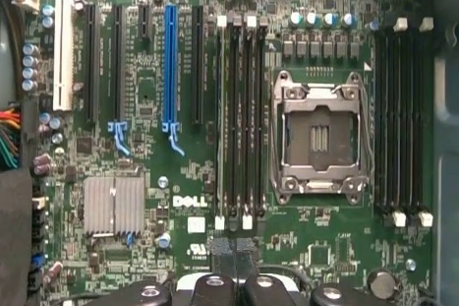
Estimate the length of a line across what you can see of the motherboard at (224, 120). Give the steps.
Physical size ≈ 30.7 cm
Edges: (39, 120), (430, 120)
Size in the image = 430 - 39 = 391 px
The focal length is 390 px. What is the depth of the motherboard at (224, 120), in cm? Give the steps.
Depth = focal length · physical size / size in the image = 390 · 30.7 / 391 = 30.6 cm
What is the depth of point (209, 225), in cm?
30.3
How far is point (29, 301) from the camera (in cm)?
28.3
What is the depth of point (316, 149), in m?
0.303
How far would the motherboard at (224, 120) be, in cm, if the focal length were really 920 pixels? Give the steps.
Depth = focal length · physical size / size in the image = 920 · 30.7 / 391 = 72.2 cm
